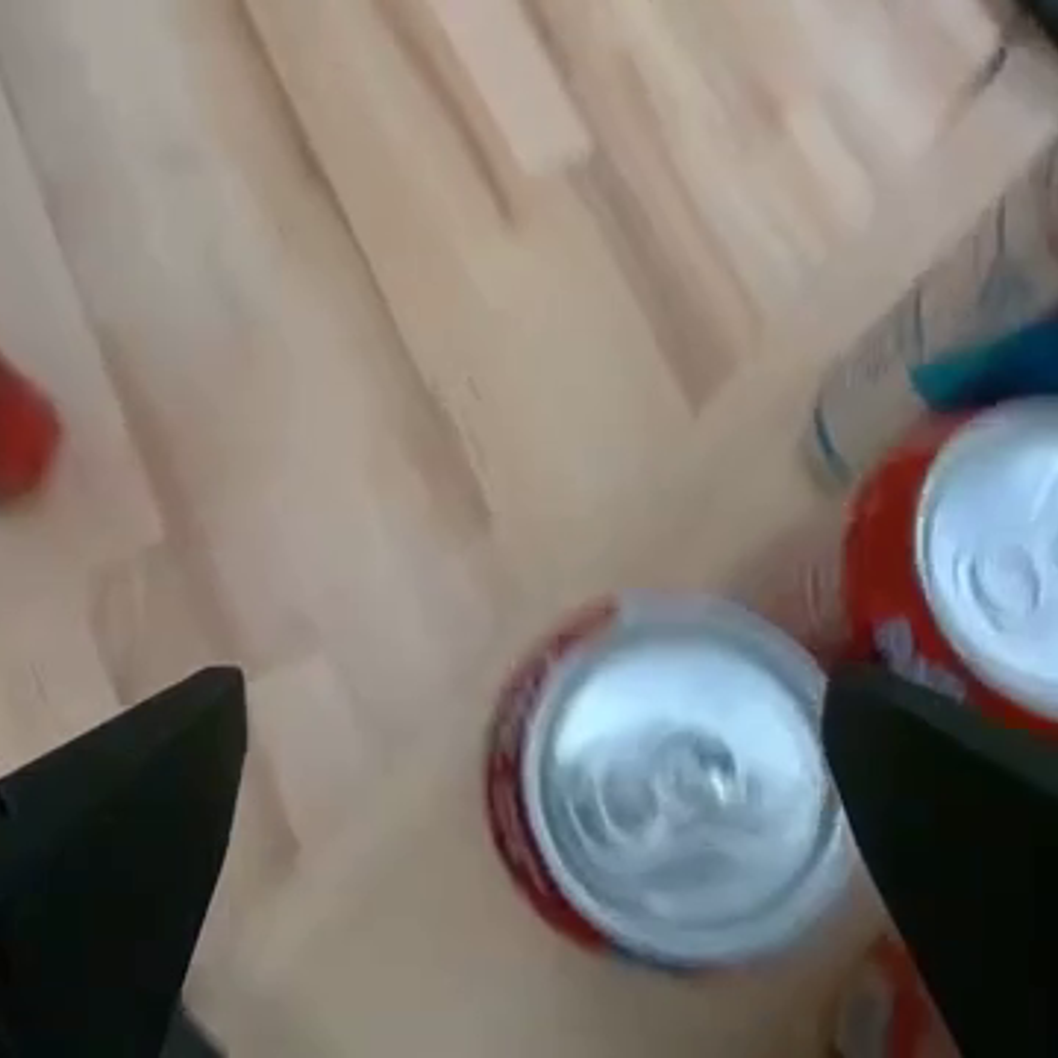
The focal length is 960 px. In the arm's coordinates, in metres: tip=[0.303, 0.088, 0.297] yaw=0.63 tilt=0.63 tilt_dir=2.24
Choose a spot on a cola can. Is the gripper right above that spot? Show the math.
Cola can: pixel (1015, 571)
Where the gripper would land: (529, 724)
Offset right in the picture ≈ 0.083 m
Offset up in the picture ≈ 0.026 m
Picture right, in the arm's axes = (cos(yaw), sin(yaw)) = (cos(0.63), sin(0.63)) = (0.808, 0.589)
Picture up, in the arm's axes = (-sin(yaw), cos(yaw)) = (-0.589, 0.808)
Move = offset right × picture right + offset up × picture up = 0.083 × (0.808, 0.589) + 0.026 × (-0.589, 0.808) = (0.052, 0.070) m
Goal = tip + move = (0.303, 0.088) + (0.052, 0.070) = (0.355, 0.158) m
Length of the move = √(0.052² + 0.070²) = 0.087 m
Lined up (within 0.02 m)? 0.087 ≥ 0.02, so no
